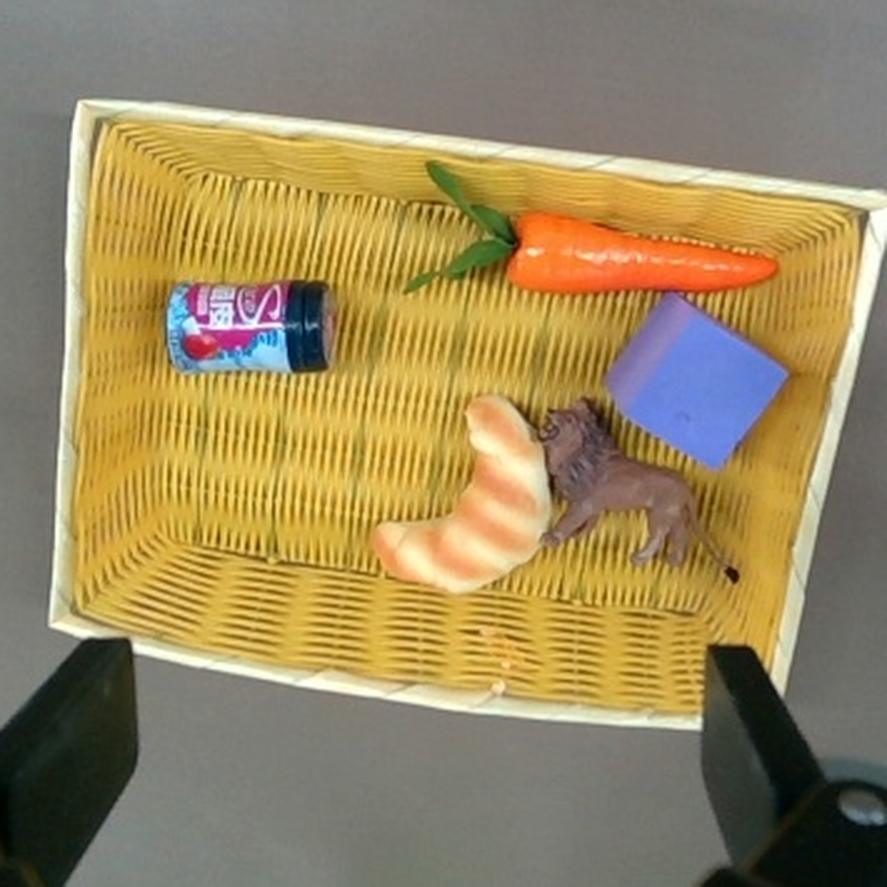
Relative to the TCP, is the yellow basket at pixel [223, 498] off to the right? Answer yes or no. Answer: no
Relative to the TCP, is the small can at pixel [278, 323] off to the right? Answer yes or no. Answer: no
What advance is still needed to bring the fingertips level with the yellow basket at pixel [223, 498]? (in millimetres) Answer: 379 mm along the approach axis.
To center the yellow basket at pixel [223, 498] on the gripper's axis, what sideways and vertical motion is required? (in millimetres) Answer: It's 139 mm left and 90 mm down in the gripper's frame.
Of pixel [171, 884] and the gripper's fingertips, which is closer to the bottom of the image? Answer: Pixel [171, 884] is nearer the bottom of the image than the gripper's fingertips.
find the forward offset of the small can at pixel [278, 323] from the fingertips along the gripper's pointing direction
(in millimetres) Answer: About 322 mm, forward only.
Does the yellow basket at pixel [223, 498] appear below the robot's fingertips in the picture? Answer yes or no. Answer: No.
